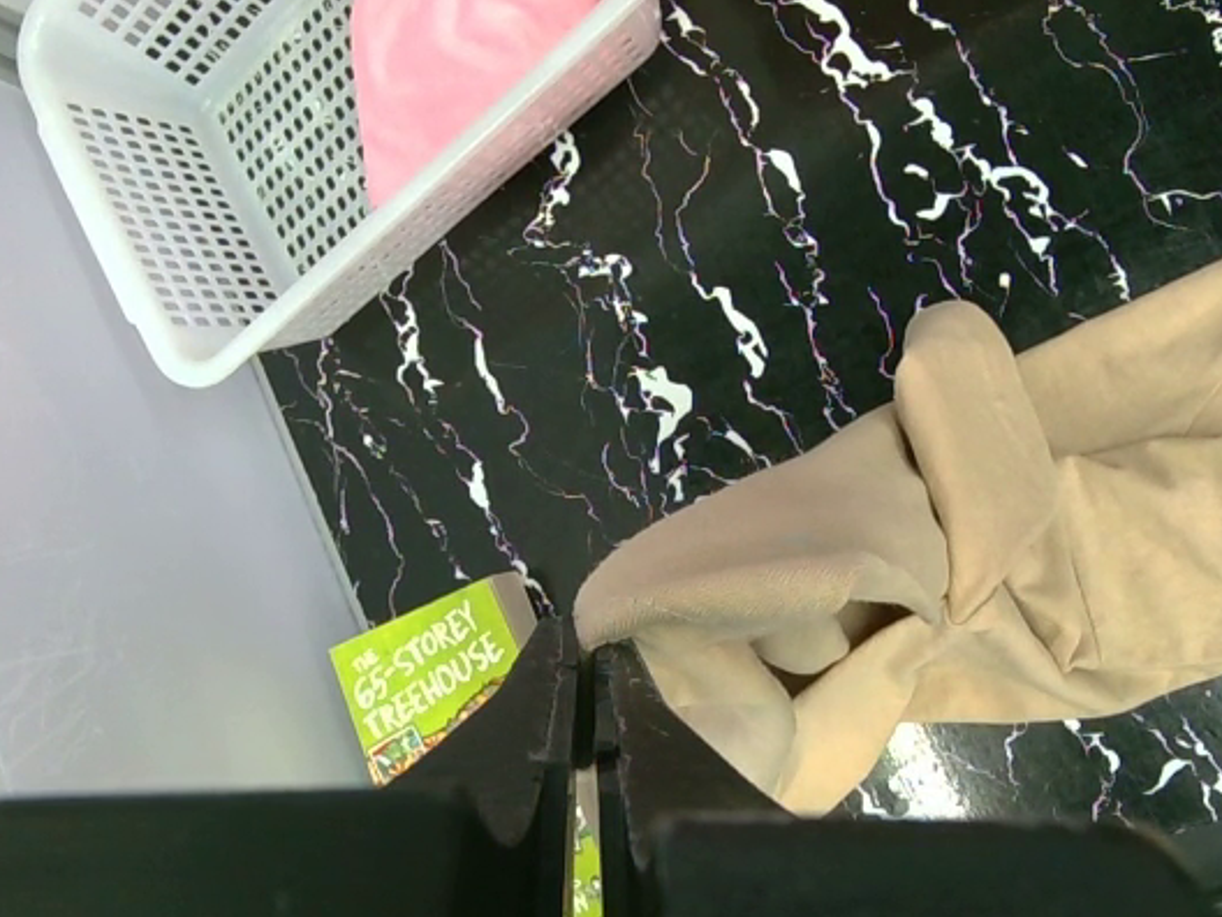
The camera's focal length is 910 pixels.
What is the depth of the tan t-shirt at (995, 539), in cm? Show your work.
Real size ~ 18.2 cm
Edge pixels: (924, 312), (1052, 718)
Apparent size = sqrt((1052 - 924)**2 + (718 - 312)**2) = 426 px
Depth = focal length * real size / apparent size = 910 * 18.2 / 426 = 38.9 cm
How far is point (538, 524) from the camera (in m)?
0.52
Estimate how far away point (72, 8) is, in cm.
51.7
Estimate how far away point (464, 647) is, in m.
0.51
